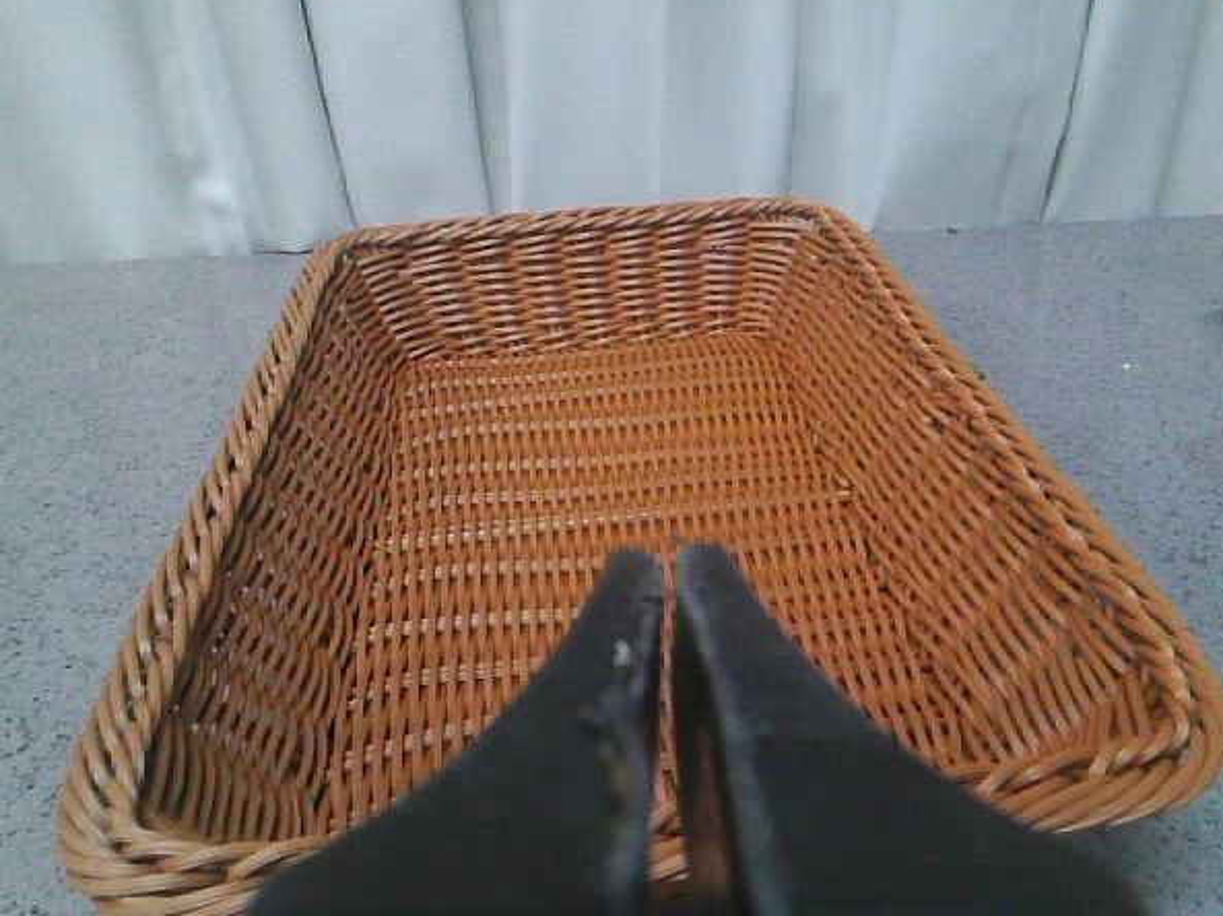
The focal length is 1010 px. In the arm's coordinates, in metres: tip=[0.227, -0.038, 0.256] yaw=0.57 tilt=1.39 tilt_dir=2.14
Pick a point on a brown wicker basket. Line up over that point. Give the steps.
Brown wicker basket: pixel (681, 483)
Where the gripper would land: below the picture
Gap right in the picture: about 0.013 m
Gap up in the picture: about 0.223 m
Picture right, in the arm's axes = (cos(yaw), sin(yaw)) = (cos(0.57), sin(0.57)) = (0.842, 0.540)
Picture up, in the arm's axes = (-sin(yaw), cos(yaw)) = (-0.540, 0.842)
Move = gap right * picture right + gap up * picture up = 0.013 * (0.842, 0.540) + 0.223 * (-0.540, 0.842) = (-0.109, 0.195) m
New position = tip + move = (0.227, -0.038) + (-0.109, 0.195) = (0.118, 0.157) m
Length of the move = sqrt((-0.109)^2 + 0.195^2) = 0.223 m
Lined up already (within 0.02 m)? 0.223 >= 0.02, so no
